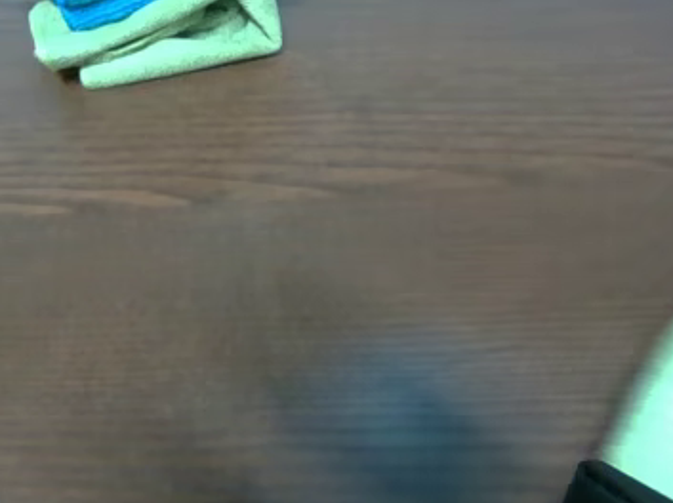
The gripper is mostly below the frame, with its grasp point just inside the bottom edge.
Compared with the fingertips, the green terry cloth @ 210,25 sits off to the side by 0.038 m left.
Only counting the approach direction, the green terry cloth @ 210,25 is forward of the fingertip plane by 0.349 m.
